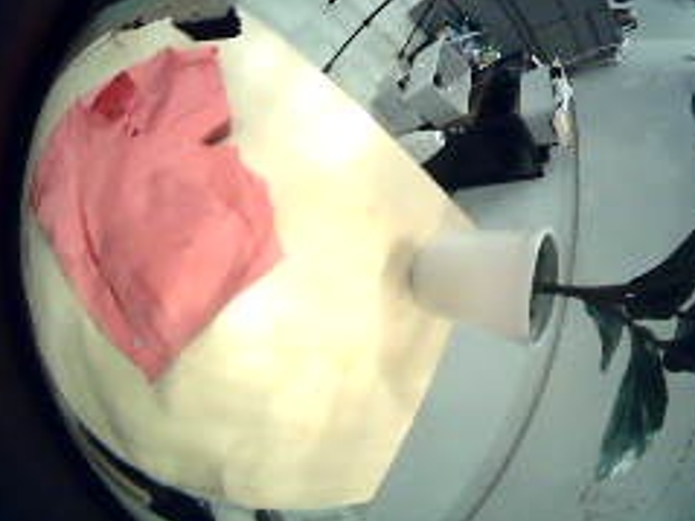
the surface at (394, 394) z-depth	39.4 cm
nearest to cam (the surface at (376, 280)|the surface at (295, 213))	the surface at (295, 213)
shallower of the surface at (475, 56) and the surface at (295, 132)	the surface at (295, 132)
